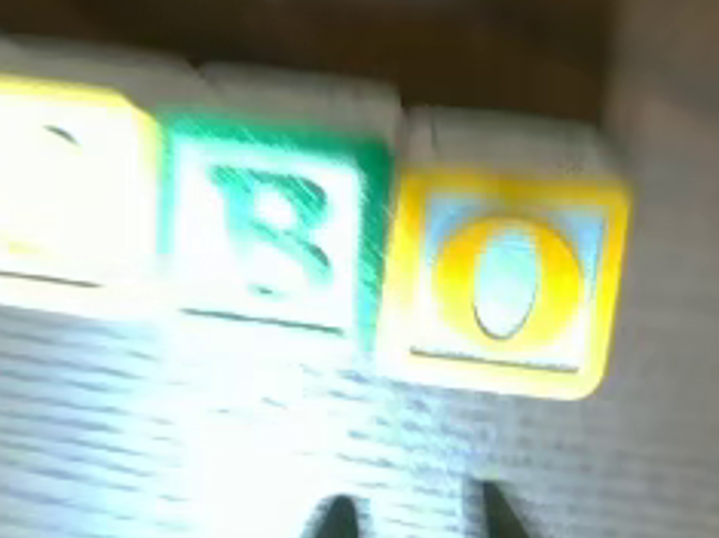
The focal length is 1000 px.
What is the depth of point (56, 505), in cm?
17.7
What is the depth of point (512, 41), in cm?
15.0
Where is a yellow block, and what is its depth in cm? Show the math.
Position in the image: (29, 151)
Endpoints: (25, 305), (35, 82)
Size in the image = sqrt((35 - 25)**2 + (305 - 82)**2) = 223 px
Real size ~ 3.0 cm
Depth = focal length * real size / size in the image = 1000 * 3.0 / 223 = 13.5 cm
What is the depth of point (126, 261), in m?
0.131
